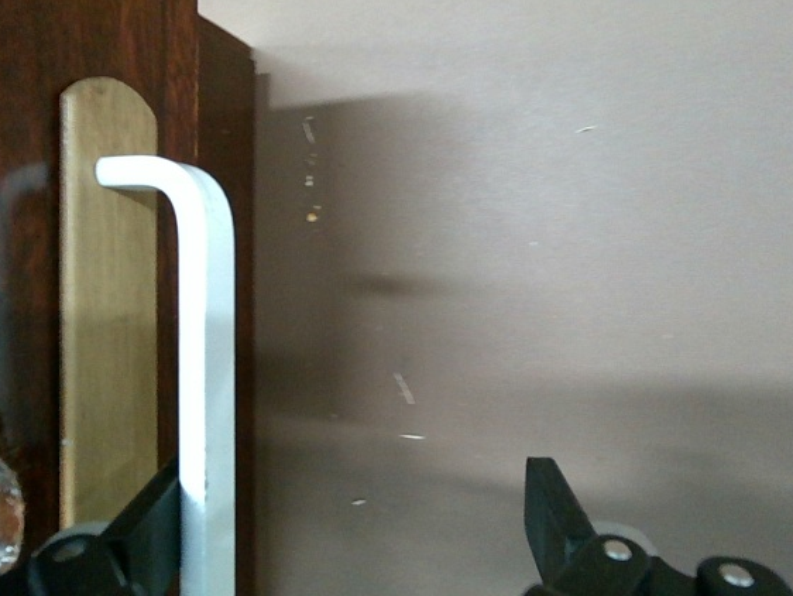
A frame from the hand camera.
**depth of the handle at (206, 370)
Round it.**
Depth: 5 inches.

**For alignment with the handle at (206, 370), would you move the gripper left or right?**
Should be left.

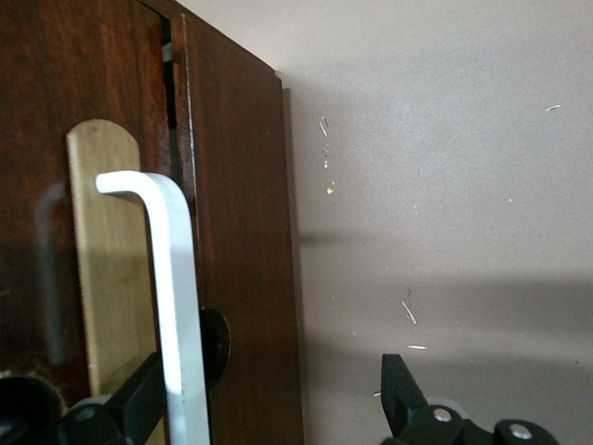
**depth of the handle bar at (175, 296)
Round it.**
Depth: 5 inches.

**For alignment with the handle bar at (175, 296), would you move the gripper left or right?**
Should be left.

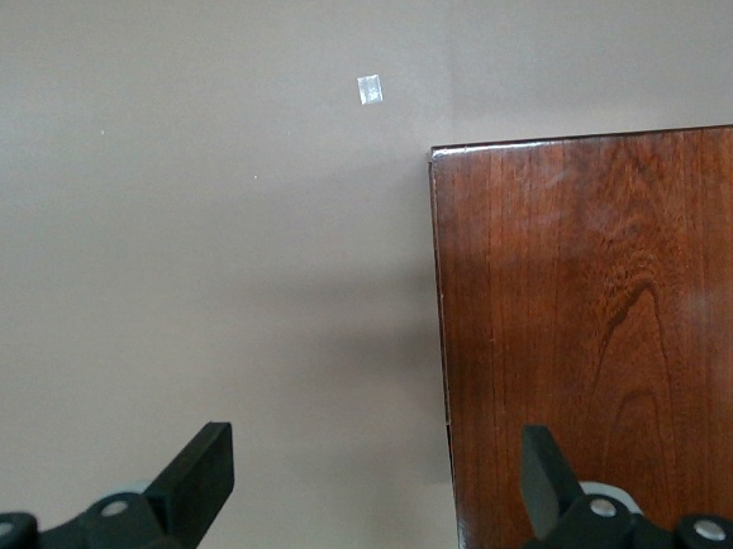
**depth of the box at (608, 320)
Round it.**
Depth: 15 inches.

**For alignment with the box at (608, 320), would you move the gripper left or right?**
Should be right.

